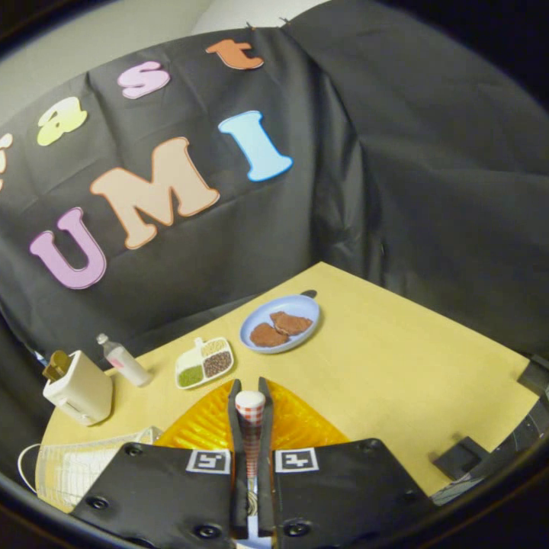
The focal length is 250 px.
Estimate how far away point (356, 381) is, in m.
0.352
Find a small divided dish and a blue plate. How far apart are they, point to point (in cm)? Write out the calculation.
Small divided dish: at (203, 363), depth ≈ 57.6 cm
Blue plate: at (298, 306), depth ≈ 62.4 cm
Gap across the image ≈ 28.3 cm
Depth gap = 62.4 - 57.6 = 4.8 cm
Total distance = √(gap across the image² + depth gap²) = √(28.3² + 4.8²) = 28.7 cm
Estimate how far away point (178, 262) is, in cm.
88.1
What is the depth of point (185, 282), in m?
0.909
